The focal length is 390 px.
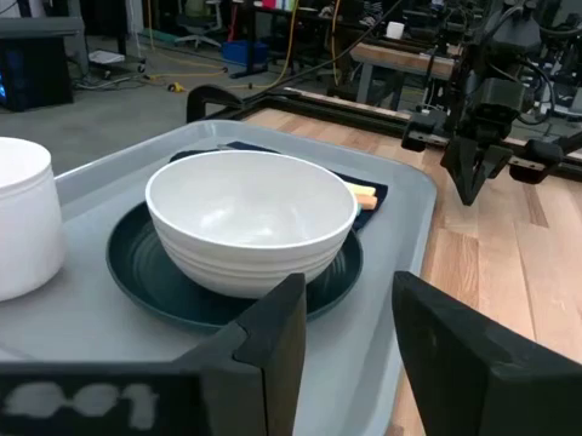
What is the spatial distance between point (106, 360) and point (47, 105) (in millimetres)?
3584

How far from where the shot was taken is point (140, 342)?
261 mm

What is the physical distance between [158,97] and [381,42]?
7.878 feet

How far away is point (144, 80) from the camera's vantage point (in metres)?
4.18

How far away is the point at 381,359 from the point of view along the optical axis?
24.8cm

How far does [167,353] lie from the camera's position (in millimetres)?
255

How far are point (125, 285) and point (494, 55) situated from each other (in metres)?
0.45

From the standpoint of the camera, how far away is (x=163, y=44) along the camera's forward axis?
5.43 meters

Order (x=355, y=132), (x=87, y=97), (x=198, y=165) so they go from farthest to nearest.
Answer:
1. (x=87, y=97)
2. (x=355, y=132)
3. (x=198, y=165)

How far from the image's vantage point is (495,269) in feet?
1.23

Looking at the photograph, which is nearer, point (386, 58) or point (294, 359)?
point (294, 359)

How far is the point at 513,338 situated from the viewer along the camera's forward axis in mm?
66

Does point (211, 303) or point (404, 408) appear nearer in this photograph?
point (404, 408)

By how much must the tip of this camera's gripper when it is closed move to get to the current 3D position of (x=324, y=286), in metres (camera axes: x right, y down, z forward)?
(0.008, 0.031, 0.187)

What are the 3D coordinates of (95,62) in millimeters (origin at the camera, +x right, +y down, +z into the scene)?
(-1937, -1548, 4030)

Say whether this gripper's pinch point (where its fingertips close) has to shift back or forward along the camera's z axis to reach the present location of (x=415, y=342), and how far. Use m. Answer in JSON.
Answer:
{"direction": "back", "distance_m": 0.022}

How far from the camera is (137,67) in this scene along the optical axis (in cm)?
437.2

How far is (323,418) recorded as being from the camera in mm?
224

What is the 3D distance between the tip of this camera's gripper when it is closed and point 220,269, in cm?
14.5

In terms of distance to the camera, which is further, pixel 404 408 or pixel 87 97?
pixel 87 97

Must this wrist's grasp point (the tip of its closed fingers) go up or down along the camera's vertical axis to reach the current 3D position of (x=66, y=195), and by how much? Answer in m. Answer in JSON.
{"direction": "up", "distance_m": 0.042}

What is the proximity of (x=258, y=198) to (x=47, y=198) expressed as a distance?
0.15 m

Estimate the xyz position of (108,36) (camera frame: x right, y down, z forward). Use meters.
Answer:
(-2.162, -2.158, 4.820)

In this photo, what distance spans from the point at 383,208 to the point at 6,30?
11.332 ft

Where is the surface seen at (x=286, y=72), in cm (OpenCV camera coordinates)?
(-4.2, -173.1, 468.0)

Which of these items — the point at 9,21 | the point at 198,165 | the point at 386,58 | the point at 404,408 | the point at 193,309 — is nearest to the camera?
the point at 404,408

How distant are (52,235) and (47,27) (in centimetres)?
357.4
